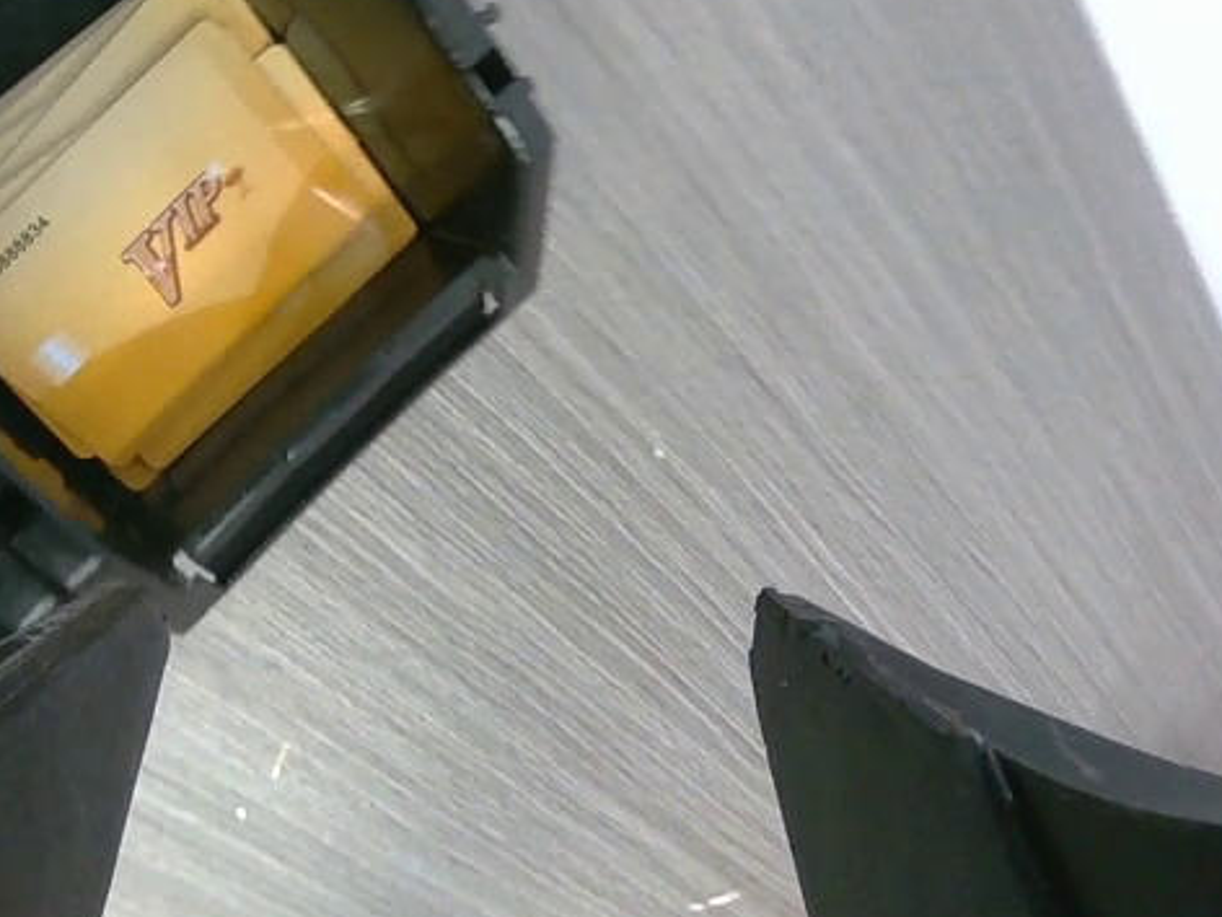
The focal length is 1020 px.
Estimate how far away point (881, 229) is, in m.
0.34
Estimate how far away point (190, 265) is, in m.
0.22
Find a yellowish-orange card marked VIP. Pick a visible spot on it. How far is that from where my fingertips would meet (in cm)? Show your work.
Where the fingertips would meet: at (453, 609), depth: about 14.9 cm
Yellowish-orange card marked VIP: at (107, 296), depth: about 21.7 cm
Ahead = object depth - fingertip depth = 21.7 - 14.9 = 6.8 cm
Right of the fingertips: about -7.5 cm
Down from the fingertips: about -5.8 cm
Distance = sqrt(ahead^2 + right^2 + down^2) = sqrt(6.8^2 + (-7.5)^2 + (-5.8)^2) = 11.7 cm
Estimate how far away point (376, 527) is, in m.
0.28
